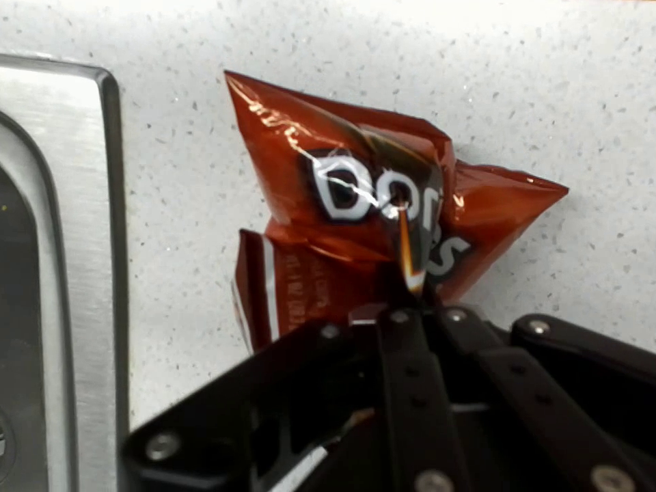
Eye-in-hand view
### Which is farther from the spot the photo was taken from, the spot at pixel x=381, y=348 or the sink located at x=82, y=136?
Probably the sink located at x=82, y=136.

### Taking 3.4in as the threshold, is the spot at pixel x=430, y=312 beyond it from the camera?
yep

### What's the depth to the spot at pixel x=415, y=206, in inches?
Approximately 5.7in.

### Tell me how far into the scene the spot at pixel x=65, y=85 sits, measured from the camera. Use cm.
Estimated at 22.1cm.

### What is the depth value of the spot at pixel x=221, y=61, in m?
Its depth is about 0.224m.

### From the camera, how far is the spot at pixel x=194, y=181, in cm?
23.7cm from the camera.

